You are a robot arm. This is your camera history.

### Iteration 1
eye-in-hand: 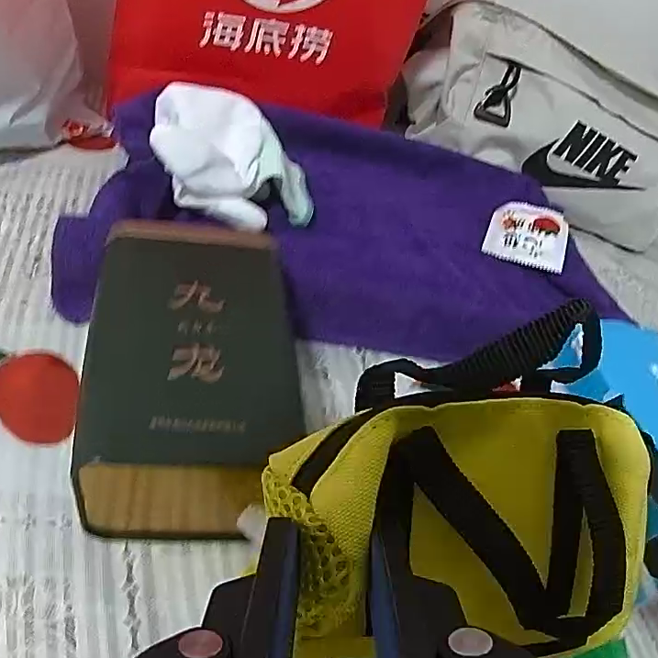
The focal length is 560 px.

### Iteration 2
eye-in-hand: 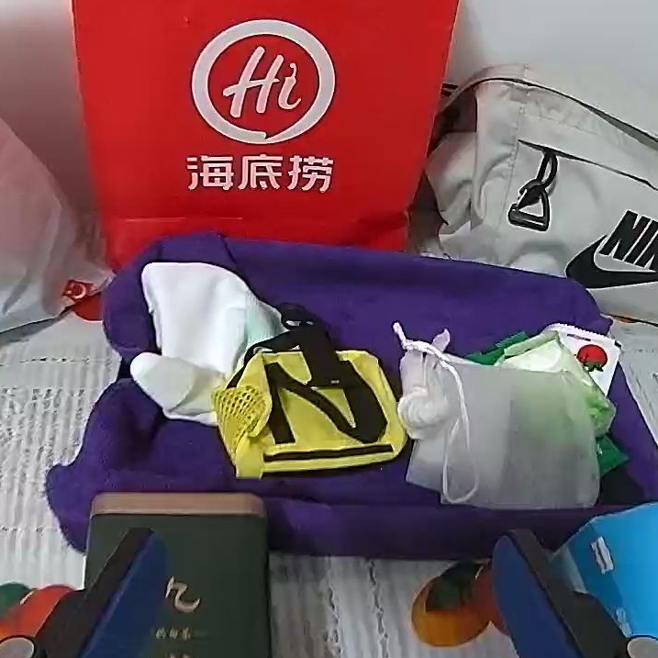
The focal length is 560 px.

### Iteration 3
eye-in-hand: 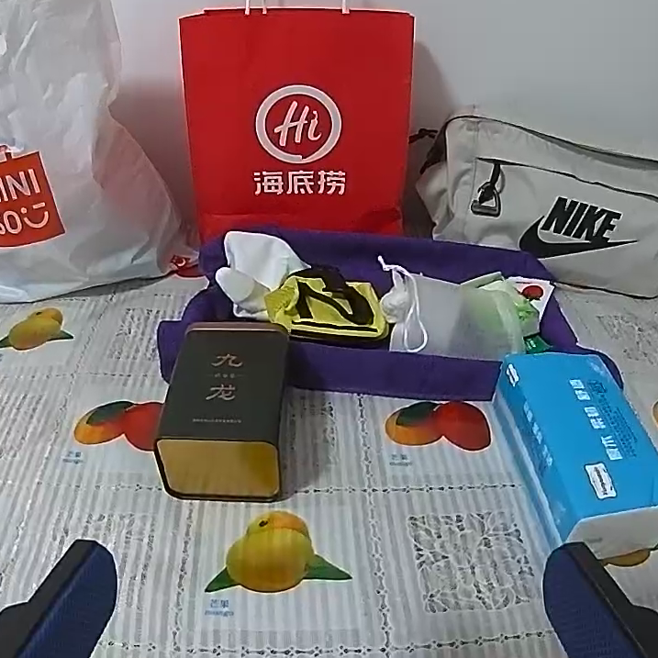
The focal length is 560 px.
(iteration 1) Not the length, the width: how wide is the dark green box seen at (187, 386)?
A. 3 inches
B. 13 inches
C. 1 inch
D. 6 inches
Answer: A
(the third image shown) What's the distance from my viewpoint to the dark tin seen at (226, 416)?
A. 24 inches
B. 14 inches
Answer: B
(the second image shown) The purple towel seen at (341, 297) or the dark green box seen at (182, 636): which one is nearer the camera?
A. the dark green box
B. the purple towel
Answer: A
